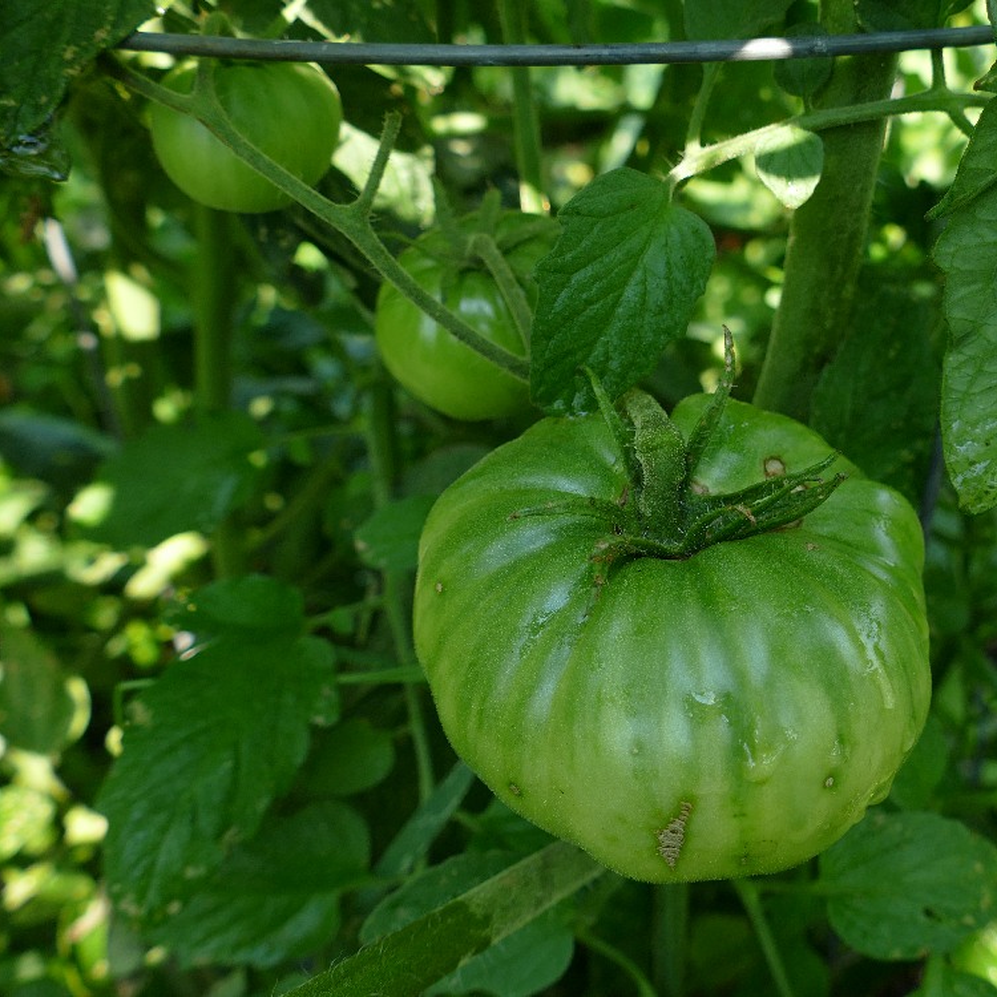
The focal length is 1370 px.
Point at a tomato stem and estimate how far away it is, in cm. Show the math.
Location: (326, 206)
Edge pixels: (105, 63), (528, 366)
Apparent span = √((528 - 105)² + (366 - 63)²) = 520 px
True span ≈ 9.5 cm
Depth = focal length × true span / apparent span = 1370 × 9.5 / 520 = 25.0 cm
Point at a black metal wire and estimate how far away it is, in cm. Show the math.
Location: (560, 49)
Edge pixels: (132, 49), (993, 37)
Apparent span = √((993 - 132)² + (49 - 37)²) = 861 px
True span ≈ 15.5 cm
Depth = focal length × true span / apparent span = 1370 × 15.5 / 861 = 24.7 cm
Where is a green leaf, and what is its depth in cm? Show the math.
Location: (206, 763)
Edge pixels: (114, 897), (301, 638)
Apparent span = √((301 - 114)² + (897 - 638)²) = 319 px
True span ≈ 7.1 cm
Depth = focal length × true span / apparent span = 1370 × 7.1 / 319 = 30.5 cm
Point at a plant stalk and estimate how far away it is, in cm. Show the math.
Location: (828, 235)
Edge pixels: (792, 416), (850, 3)
Apparent span = √((850 - 792)² + (416 - 3)²) = 417 px
True span ≈ 8.6 cm
Depth = focal length × true span / apparent span = 1370 × 8.6 / 417 = 28.3 cm
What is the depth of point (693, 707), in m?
0.209
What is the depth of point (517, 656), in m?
0.223
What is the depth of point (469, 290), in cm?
27.6
